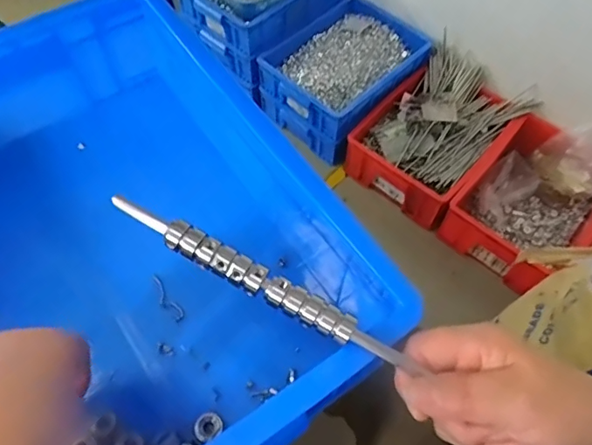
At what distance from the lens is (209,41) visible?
1496mm

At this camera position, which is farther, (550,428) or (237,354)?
(237,354)

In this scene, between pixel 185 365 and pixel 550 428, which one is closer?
pixel 550 428

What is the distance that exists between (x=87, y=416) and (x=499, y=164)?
4.289 ft

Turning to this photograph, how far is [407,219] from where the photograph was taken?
1.397 metres

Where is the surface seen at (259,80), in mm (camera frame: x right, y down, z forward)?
(-107, -417, 1491)

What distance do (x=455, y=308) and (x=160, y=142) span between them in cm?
120.0

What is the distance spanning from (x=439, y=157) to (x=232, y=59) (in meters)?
0.673

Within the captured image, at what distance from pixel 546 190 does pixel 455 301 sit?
0.395 meters

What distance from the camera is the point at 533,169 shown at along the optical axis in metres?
1.388

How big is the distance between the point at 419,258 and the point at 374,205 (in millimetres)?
203

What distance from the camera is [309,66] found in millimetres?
1450

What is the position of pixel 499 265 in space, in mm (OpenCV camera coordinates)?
(514, 108, 1280)

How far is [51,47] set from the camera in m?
0.466

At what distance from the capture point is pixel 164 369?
39.1 cm

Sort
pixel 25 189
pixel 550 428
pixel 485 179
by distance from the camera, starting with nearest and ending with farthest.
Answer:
pixel 550 428 < pixel 25 189 < pixel 485 179

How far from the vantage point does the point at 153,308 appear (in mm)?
416

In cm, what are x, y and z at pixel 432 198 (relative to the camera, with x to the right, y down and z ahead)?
(33.9, -6.1, 125.9)

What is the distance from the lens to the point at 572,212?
138.0cm

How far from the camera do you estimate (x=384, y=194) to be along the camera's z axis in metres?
1.408

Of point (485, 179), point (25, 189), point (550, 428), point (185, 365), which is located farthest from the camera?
point (485, 179)

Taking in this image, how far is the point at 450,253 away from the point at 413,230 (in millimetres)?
117

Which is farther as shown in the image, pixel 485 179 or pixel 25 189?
pixel 485 179
